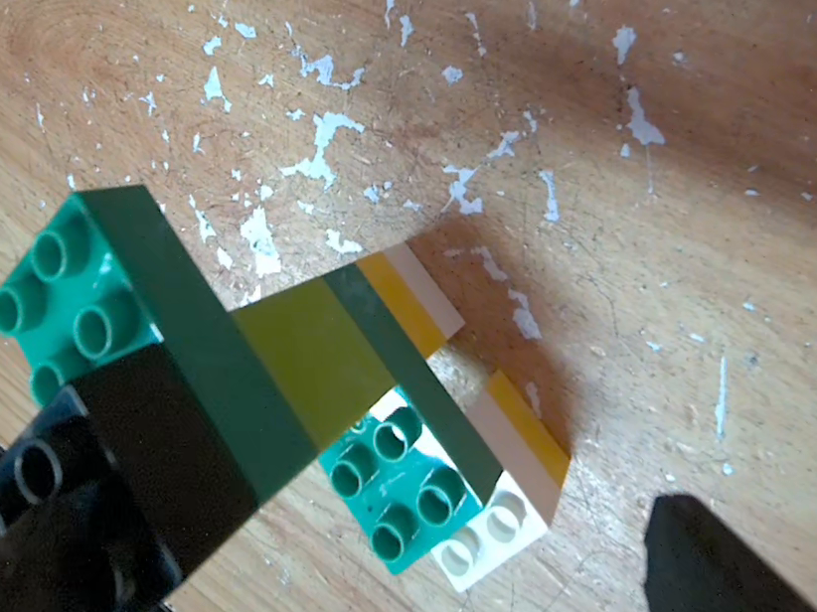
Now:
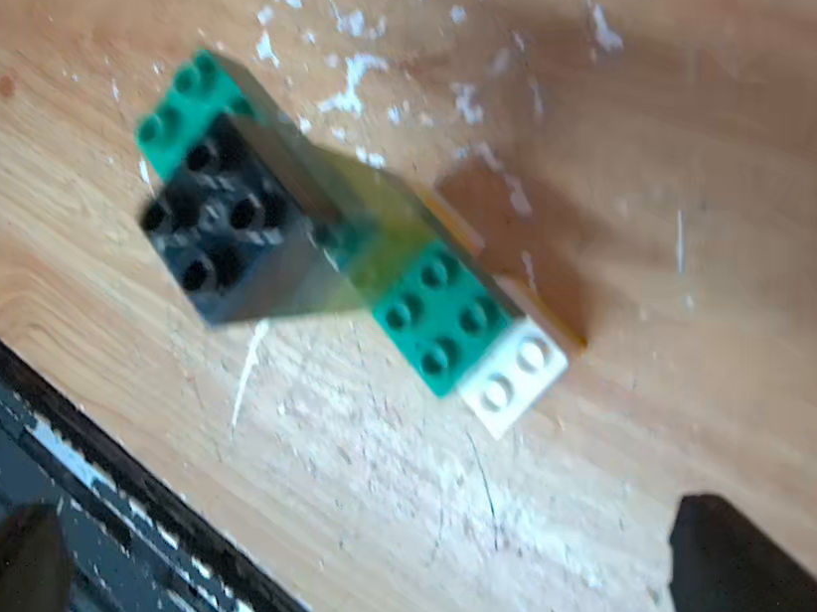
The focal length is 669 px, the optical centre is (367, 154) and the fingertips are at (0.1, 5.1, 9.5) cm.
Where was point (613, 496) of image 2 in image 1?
out of view
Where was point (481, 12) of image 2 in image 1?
[483, 76]
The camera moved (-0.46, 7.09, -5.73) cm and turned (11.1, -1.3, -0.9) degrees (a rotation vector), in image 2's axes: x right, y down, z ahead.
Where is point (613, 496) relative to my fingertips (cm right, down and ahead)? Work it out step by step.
Same point in image 1: out of view, so can't triangulate
Depth by eye ≈ 21.9 cm
Right of the camera ≈ 8.1 cm
Down from the camera ≈ 10.5 cm
Offset = (right, down, depth) - fingertips = (8.1, 10.5, 21.9) - (0.1, 5.1, 9.5) = (8.0, 5.4, 12.4) cm
Between the fingers? no
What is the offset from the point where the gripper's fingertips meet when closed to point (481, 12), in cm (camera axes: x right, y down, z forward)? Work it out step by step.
Same point in image 1: (483, 76)
Lens distortion: small
Without the rotation = (483, 76) rotated by (-11.1, 1.3, 0.9) degrees = (499, 208)
Disparity in y = 208 - 12 = 196 px
Pixels from centre = 208 - 154 = 54 px
Depth = (focal length · move down - pixels from centre · move ahead) / disparity = (669 · 7.09 - 54 · (-5.73)) / 196 = (4743.21 - (-309.42)) / 196 = 5052.63 / 196 = 25.8 cm
Right of the camera ≈ 4.4 cm
Down from the camera ≈ -5.1 cm
Offset = (right, down, depth) - fingertips = (4.4, -5.1, 25.8) - (0.1, 5.1, 9.5) = (4.3, -10.2, 16.3) cm
Between the fingers? no
